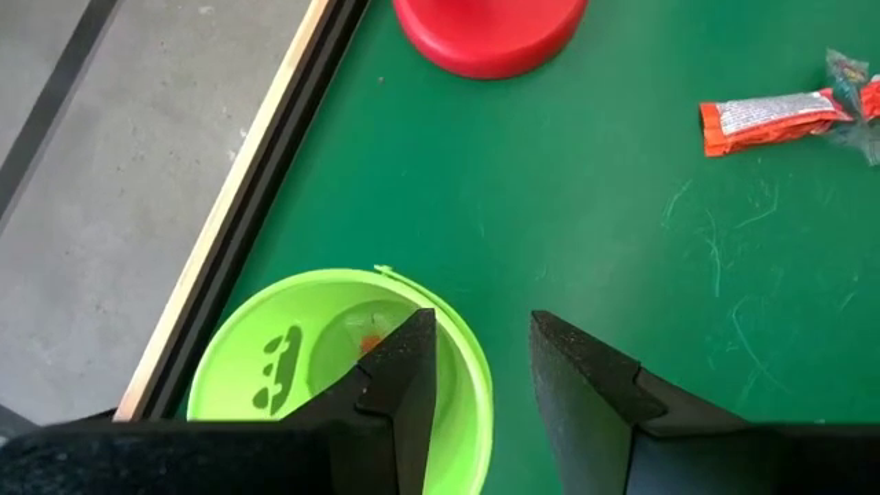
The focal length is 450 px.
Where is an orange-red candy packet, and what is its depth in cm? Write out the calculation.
Position in the image: (759, 121)
Endpoints: (773, 96), (778, 142)
Span in pixels = √((778 - 773)² + (142 - 96)²) = 46 px
True span ≈ 3.3 cm
Distance from the camera = focal length × true span / span in pixels = 450 × 3.3 / 46 = 32.3 cm
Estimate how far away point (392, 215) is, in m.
0.333
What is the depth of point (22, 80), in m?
1.261
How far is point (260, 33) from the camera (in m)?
1.210
